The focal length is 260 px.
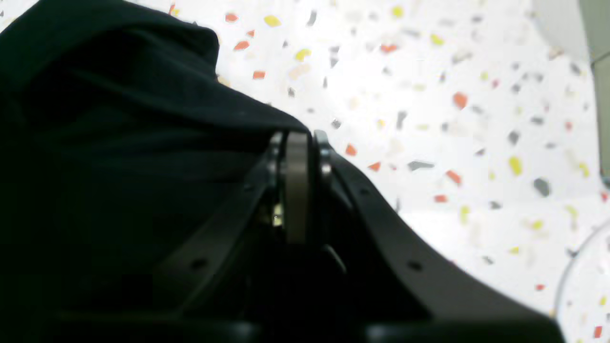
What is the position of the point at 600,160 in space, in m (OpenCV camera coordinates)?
(0.226, -0.008, 0.196)

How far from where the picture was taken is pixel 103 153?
14.9cm

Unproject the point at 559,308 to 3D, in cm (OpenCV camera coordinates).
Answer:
(16.9, 9.1, 17.0)

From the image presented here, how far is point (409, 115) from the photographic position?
189 mm

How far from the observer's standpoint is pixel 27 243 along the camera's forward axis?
0.139m

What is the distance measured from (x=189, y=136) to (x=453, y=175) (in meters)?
0.176

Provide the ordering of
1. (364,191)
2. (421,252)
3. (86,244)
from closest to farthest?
(421,252)
(364,191)
(86,244)

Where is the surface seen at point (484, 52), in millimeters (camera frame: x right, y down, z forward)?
(142, -94, 205)

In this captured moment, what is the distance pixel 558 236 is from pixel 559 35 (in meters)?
0.168

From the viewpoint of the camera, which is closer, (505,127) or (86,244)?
(86,244)

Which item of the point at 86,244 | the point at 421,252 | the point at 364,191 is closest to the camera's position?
the point at 421,252

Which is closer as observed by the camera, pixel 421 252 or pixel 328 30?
pixel 421 252

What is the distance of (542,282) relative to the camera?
0.567ft

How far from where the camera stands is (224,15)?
0.626 feet

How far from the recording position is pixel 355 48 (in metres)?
0.195

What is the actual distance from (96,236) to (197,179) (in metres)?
0.061

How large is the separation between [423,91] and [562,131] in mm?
113

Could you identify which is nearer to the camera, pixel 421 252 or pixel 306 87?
pixel 421 252

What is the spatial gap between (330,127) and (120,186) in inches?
5.23

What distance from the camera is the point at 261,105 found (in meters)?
0.156

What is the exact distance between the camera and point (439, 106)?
7.56 inches

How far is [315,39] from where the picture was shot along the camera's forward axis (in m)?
0.194

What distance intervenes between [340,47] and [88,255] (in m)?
0.208
